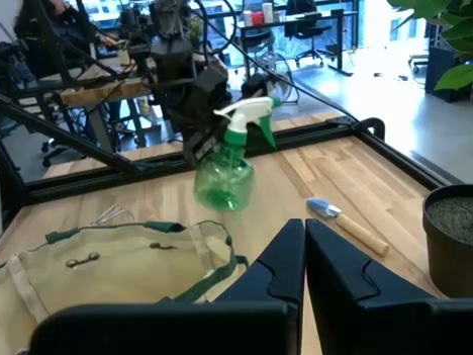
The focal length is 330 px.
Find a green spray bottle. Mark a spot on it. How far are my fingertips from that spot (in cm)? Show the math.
Where the fingertips would meet: at (310, 236), depth ≈ 10.9 cm
Green spray bottle: at (224, 171), depth ≈ 48.1 cm
Ahead = object depth - fingertip depth = 48.1 - 10.9 = 37.2 cm
Right of the fingertips ≈ -8.8 cm
Down from the fingertips ≈ -3.2 cm
Total distance = √(ahead² + right² + down²) = √(37.2² + (-8.8)² + (-3.2)²) = 38.4 cm
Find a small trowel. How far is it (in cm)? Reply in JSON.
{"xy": [327, 210], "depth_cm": 52.3}
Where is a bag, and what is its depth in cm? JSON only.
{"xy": [151, 262], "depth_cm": 31.0}
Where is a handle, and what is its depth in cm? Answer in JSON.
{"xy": [346, 223], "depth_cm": 49.2}
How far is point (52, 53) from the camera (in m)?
1.594
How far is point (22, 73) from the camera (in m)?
1.664
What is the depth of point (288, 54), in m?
4.737
